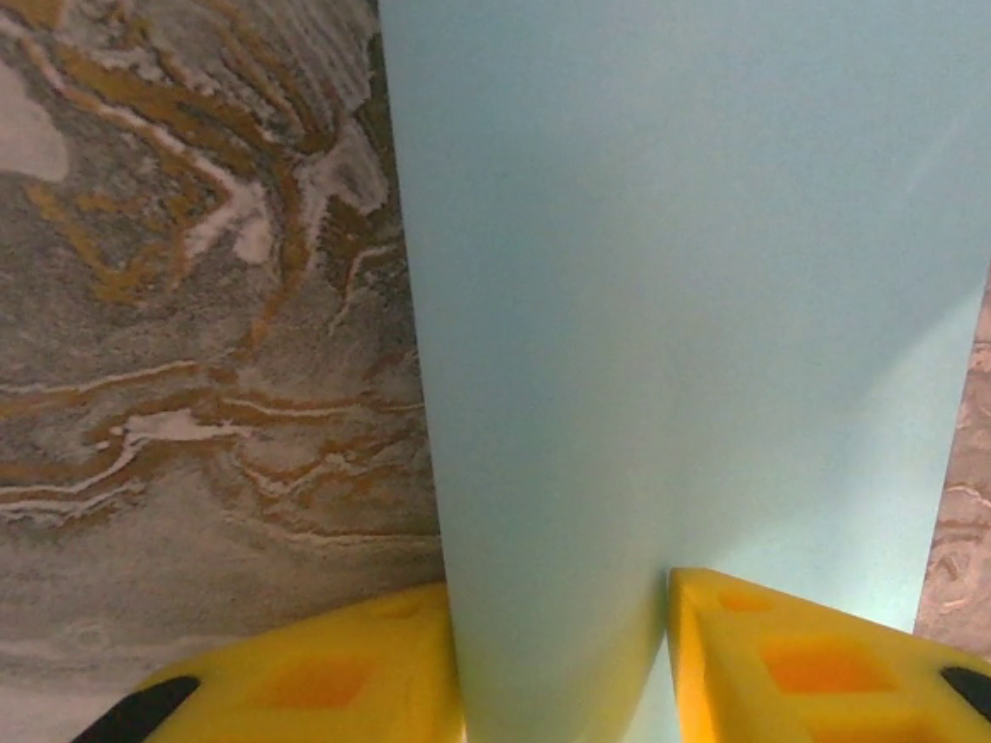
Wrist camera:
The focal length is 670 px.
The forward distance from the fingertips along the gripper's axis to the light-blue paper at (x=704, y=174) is 0.5 inches.
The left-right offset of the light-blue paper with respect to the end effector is 0.7 inches right.
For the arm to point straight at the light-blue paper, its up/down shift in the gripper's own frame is 2.2 inches up.
